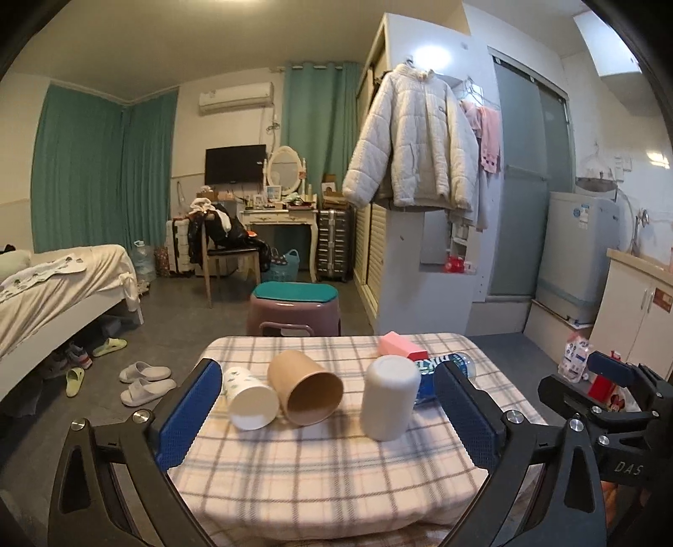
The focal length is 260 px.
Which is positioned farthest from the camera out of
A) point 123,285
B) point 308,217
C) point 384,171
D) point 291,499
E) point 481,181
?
point 308,217

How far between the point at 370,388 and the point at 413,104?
48.61 inches

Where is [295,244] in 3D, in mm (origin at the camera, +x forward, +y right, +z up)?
(2670, -335, 463)

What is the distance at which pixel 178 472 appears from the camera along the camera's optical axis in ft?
0.711

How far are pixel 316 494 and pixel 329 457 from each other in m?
0.058

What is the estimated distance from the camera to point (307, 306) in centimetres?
87.5

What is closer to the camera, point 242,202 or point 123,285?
point 123,285

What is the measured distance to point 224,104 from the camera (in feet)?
7.464

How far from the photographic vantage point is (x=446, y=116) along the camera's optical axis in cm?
96.6

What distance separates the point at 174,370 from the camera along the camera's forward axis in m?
1.151

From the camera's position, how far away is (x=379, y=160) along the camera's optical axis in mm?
1013

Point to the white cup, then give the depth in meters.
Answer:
(390, 398), 0.277 meters

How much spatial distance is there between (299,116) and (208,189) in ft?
4.245

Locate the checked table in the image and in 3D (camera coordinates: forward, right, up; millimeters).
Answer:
(320, 476), at (245, -8, -219)

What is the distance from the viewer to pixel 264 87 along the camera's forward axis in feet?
7.237

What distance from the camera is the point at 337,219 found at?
2.398m

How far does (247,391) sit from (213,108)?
3.280 metres

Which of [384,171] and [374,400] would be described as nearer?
[374,400]

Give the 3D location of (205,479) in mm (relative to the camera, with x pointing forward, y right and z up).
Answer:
(217, -144, -225)
